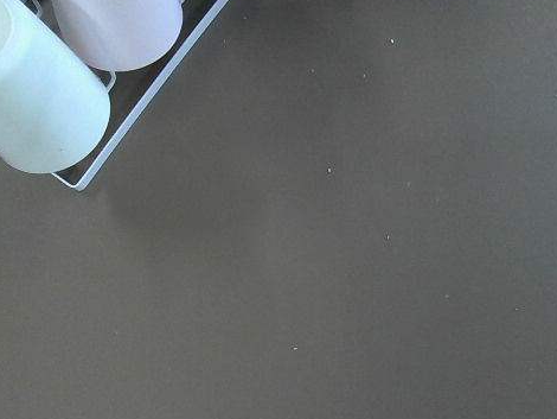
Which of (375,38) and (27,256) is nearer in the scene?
(27,256)

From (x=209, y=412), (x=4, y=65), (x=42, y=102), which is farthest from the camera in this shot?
(x=209, y=412)

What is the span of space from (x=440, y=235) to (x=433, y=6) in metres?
0.175

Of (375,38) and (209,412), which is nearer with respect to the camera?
(209,412)

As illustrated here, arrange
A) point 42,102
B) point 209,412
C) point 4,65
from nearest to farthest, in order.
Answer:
point 4,65
point 42,102
point 209,412

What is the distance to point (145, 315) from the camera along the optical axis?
394 mm

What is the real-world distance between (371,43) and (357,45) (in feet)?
0.036

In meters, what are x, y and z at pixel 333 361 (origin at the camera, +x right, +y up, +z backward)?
(0.039, -0.109, -0.393)

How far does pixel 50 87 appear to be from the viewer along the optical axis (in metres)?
0.278

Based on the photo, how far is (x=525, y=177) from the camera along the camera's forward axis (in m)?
0.414

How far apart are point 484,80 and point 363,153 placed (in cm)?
10.8

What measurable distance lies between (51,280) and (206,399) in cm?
14.2

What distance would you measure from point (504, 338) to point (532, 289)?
0.042m

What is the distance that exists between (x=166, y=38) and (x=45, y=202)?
162mm

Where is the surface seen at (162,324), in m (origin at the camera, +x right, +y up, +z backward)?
(-0.083, -0.083, -0.393)

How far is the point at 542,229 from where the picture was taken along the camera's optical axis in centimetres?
41.0

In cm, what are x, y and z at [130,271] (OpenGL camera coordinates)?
(-10.8, -4.5, -39.8)

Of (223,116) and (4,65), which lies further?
(223,116)

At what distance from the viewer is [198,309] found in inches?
15.56

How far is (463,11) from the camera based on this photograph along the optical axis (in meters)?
0.431

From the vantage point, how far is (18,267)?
1.299 feet

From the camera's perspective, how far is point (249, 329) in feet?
1.293

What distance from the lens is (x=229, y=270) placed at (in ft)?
1.311
